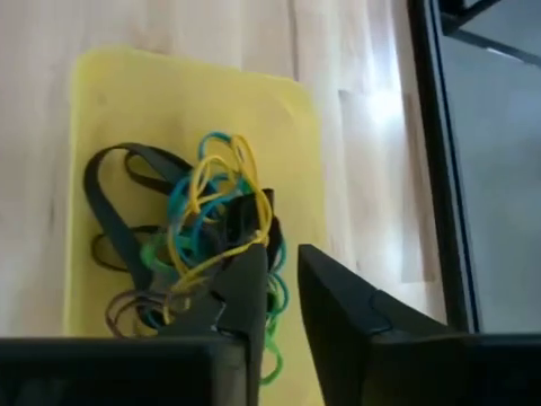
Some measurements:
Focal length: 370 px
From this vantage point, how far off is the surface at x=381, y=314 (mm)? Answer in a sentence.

The surface at x=381, y=314 has a depth from the camera of 67 millimetres.

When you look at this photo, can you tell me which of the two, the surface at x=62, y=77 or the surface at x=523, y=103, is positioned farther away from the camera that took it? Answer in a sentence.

When the surface at x=62, y=77 and the surface at x=523, y=103 are compared by camera distance, the farther is the surface at x=523, y=103.

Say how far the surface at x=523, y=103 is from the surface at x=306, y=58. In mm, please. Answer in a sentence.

distance from the surface at x=523, y=103 to the surface at x=306, y=58 is roughly 2234 millimetres

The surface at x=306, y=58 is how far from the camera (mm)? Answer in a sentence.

From where the picture was taken, the surface at x=306, y=58 is about 300 millimetres away.

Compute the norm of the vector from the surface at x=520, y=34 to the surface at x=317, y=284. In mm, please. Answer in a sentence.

The vector from the surface at x=520, y=34 to the surface at x=317, y=284 has a length of 2661 millimetres.

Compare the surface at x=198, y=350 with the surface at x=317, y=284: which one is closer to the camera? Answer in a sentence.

Between the surface at x=317, y=284 and the surface at x=198, y=350, the nearer to the camera turns out to be the surface at x=198, y=350.

